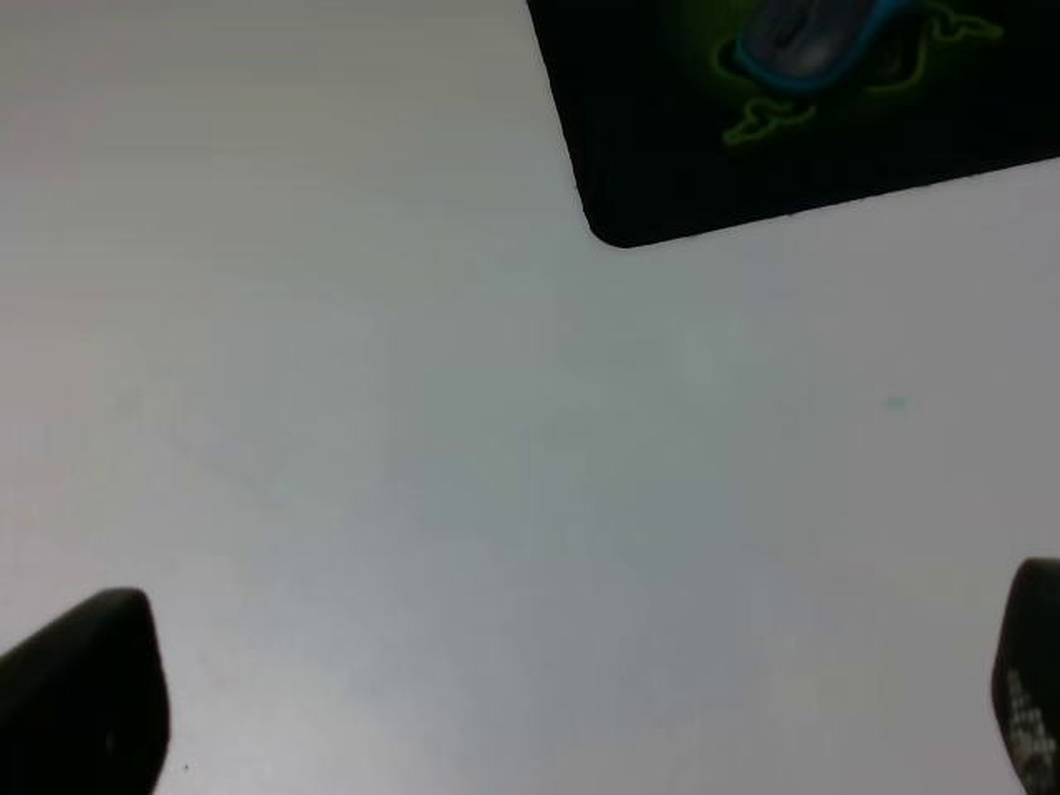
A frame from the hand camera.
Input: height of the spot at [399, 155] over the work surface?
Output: about 0.0 centimeters
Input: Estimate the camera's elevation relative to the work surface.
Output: about 35.1 centimeters
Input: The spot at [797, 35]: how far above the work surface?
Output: about 2.2 centimeters
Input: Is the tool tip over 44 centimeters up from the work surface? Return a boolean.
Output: false
